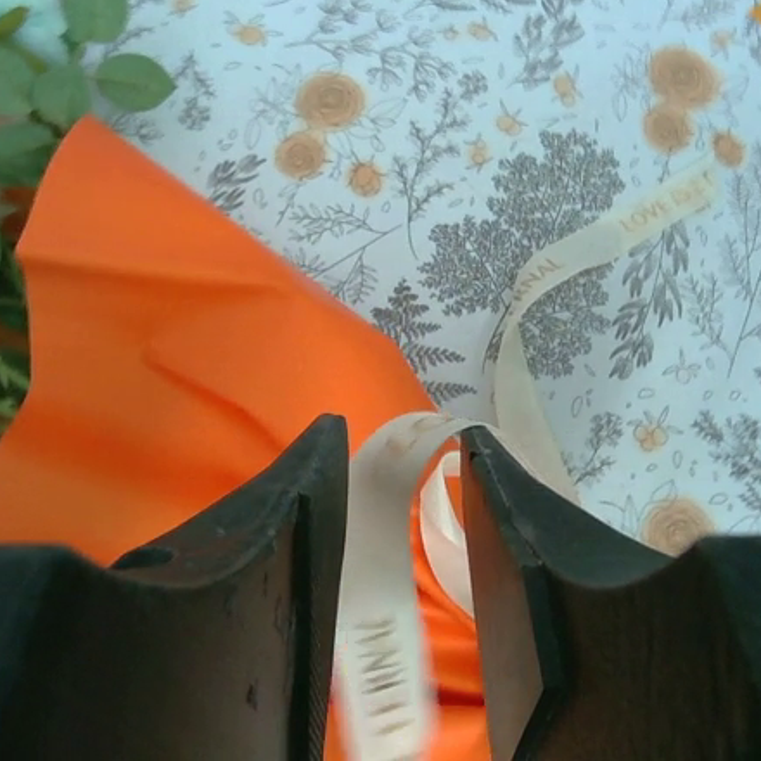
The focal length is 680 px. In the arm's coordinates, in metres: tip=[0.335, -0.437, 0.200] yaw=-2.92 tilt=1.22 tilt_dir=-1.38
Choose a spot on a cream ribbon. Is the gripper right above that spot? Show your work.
Cream ribbon: pixel (400, 735)
Going straight down, the gripper lands at: (397, 447)
Offset right in the image ≈ 0.005 m
Offset up in the image ≈ -0.070 m
Image right, in the arm's axes = (cos(yaw), sin(yaw)) = (cos(-2.92), sin(-2.92)) = (-0.976, -0.220)
Image up, in the arm's axes = (-sin(yaw), cos(yaw)) = (0.220, -0.976)
Move = offset right × image right + offset up × image up = 0.005 × (-0.976, -0.220) + (-0.070) × (0.220, -0.976) = (-0.020, 0.067) m
Goal = tip + move = (0.335, -0.437) + (-0.020, 0.067) = (0.315, -0.370) m
Distance to move = √((-0.020)² + 0.067²) = 0.070 m
Lined up (within 0.02 m)? 0.070 ≥ 0.02, so no
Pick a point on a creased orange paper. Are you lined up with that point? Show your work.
Creased orange paper: pixel (189, 353)
Going straight down, the gripper lands at: (397, 447)
Offset right in the image ≈ -0.078 m
Offset up in the image ≈ 0.059 m
Image right, in the arm's axes = (cos(yaw), sin(yaw)) = (cos(-2.92), sin(-2.92)) = (-0.976, -0.220)
Image up, in the arm's axes = (-sin(yaw), cos(yaw)) = (0.220, -0.976)
Move = offset right × image right + offset up × image up = -0.078 × (-0.976, -0.220) + 0.059 × (0.220, -0.976) = (0.089, -0.040) m
Goal = tip + move = (0.335, -0.437) + (0.089, -0.040) = (0.424, -0.477) m
Distance to move = √(0.089² + (-0.040)²) = 0.098 m
Lined up (within 0.02 m)? 0.098 ≥ 0.02, so no
